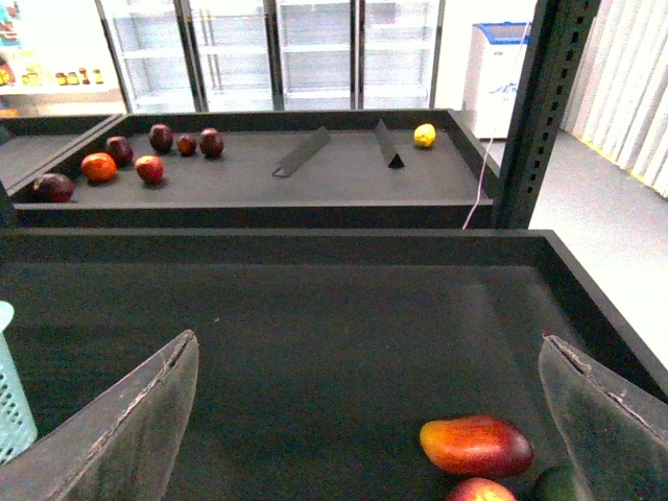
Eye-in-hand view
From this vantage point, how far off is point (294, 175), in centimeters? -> 121.6 centimetres.
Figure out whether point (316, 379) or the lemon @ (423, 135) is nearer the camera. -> Point (316, 379).
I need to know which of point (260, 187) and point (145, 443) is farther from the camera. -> Point (260, 187).
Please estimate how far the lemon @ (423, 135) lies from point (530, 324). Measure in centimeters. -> 84.7 centimetres.
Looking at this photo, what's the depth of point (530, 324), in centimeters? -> 69.8 centimetres.
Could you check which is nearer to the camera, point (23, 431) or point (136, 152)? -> Point (23, 431).
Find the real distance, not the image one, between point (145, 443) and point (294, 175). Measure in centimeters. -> 117.4 centimetres.
